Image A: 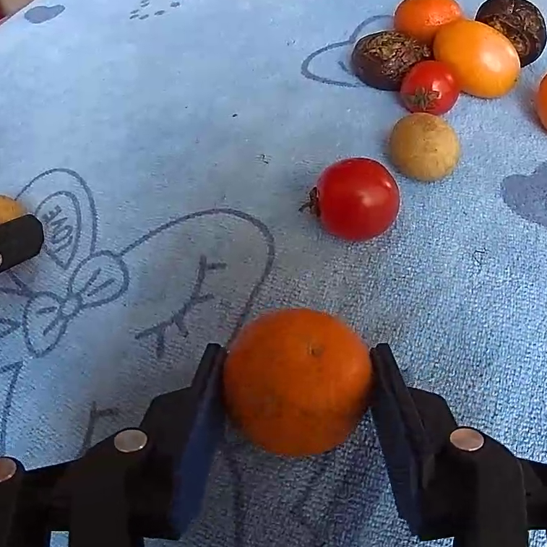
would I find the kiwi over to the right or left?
right

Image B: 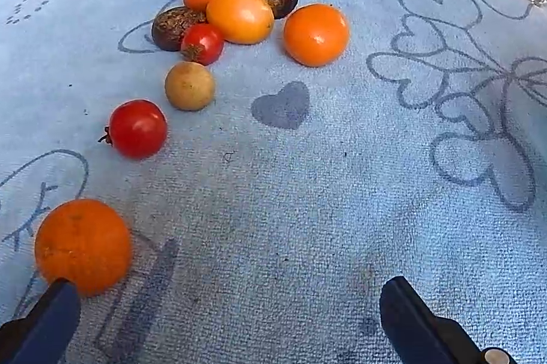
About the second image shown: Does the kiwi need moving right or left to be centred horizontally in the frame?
right

